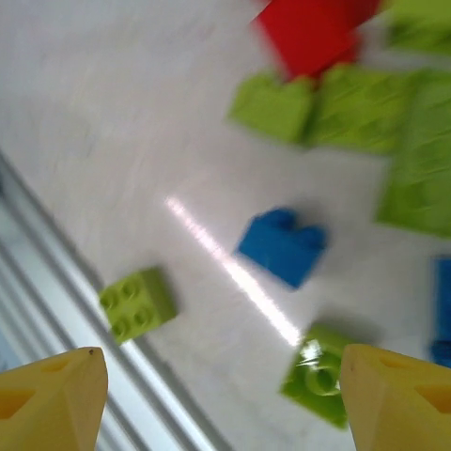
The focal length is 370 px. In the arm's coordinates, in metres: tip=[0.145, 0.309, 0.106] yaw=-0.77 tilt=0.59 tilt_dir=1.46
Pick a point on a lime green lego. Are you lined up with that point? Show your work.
Lime green lego: at (138, 304)
Where the gripper would land: (295, 296)
Offset right in the image ≈ -0.081 m
Offset up in the image ≈ -0.007 m
Image right, in the arm's axes = (cos(yaw), sin(yaw)) = (cos(-0.77), sin(-0.77)) = (0.718, -0.696)
Image up, in the arm's axes = (-sin(yaw), cos(yaw)) = (0.696, 0.718)
Move = offset right × image right + offset up × image up = -0.081 × (0.718, -0.696) + (-0.007) × (0.696, 0.718) = (-0.063, 0.051) m
Goal = tip + move = (0.145, 0.309) + (-0.063, 0.051) = (0.082, 0.360) m
Length of the move = √((-0.063)² + 0.051²) = 0.081 m
Lined up (within 0.02 m)? 0.081 ≥ 0.02, so no
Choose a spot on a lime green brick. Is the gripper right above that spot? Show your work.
Lime green brick: at (428, 192)
Where the gripper would land: (295, 296)
Offset right in the image ≈ 0.057 m
Offset up in the image ≈ 0.048 m
Image right, in the arm's axes = (cos(yaw), sin(yaw)) = (cos(-0.77), sin(-0.77)) = (0.718, -0.696)
Image up, in the arm's axes = (-sin(yaw), cos(yaw)) = (0.696, 0.718)
Move = offset right × image right + offset up × image up = 0.057 × (0.718, -0.696) + 0.048 × (0.696, 0.718) = (0.074, -0.005) m
Goal = tip + move = (0.145, 0.309) + (0.074, -0.005) = (0.219, 0.304) m
Length of the move = √(0.074² + (-0.005)²) = 0.074 m
Lined up (within 0.02 m)? 0.074 ≥ 0.02, so no
